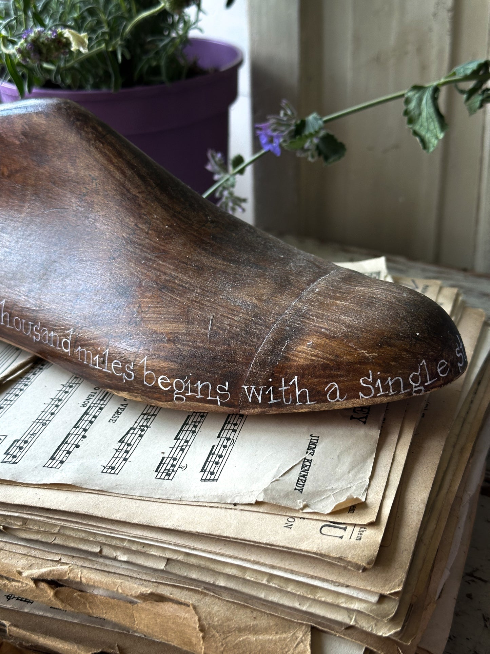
Tell me the distance from the viewpoint to the spot at pixel (184, 124). No need to be exact.

27in

Estimate how far from the lens the green leaf @ (425, 116) is. No need to be exact.

23in

How far is the spot at pixel (330, 417) from me, looking through this camera? No need to be exact.

19in

